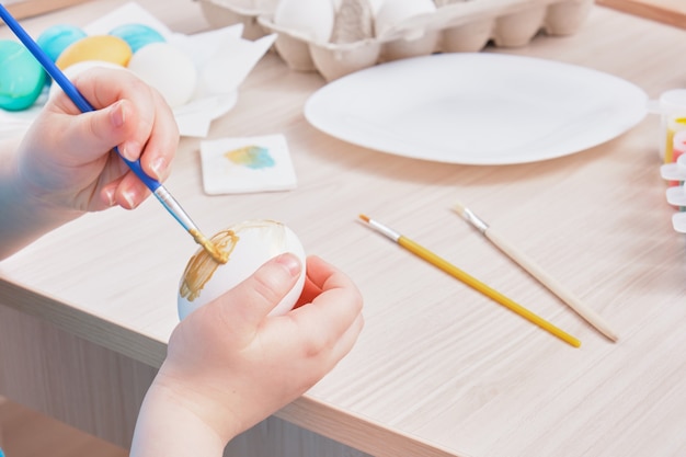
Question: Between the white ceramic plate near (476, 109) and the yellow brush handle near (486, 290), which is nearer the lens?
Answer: The yellow brush handle

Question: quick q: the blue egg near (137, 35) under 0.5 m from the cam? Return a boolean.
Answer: False

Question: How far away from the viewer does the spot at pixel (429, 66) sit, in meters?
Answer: 1.181 m

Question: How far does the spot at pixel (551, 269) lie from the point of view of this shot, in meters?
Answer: 0.918 m

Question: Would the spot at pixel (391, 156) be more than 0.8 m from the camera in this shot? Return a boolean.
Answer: True

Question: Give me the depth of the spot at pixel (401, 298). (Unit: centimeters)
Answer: 89.9 cm

